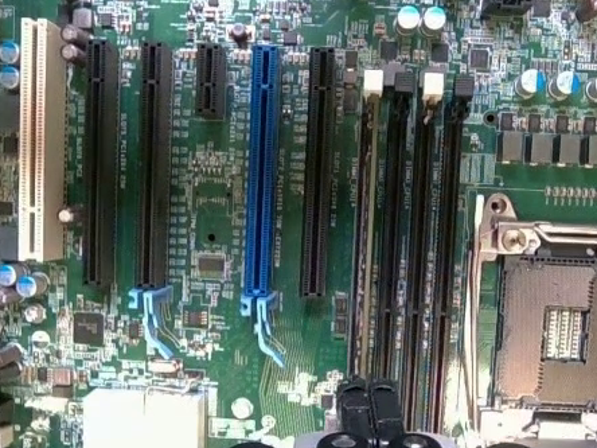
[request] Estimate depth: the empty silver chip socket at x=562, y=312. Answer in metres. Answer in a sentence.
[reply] The z-distance from the camera to the empty silver chip socket at x=562, y=312 is 0.191 m.
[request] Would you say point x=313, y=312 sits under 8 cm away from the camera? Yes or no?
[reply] No.
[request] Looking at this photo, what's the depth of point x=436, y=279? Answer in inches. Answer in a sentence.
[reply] From the lens, point x=436, y=279 is about 7.6 in away.
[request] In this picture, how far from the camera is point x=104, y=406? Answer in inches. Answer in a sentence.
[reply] Point x=104, y=406 has a depth from the camera of 7.8 in.
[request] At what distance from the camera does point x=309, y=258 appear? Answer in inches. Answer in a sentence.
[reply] Point x=309, y=258 is at a depth of 7.7 in.
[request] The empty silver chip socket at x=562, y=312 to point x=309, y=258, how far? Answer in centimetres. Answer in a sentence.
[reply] A straight line from the empty silver chip socket at x=562, y=312 to point x=309, y=258 would be 9.7 cm long.
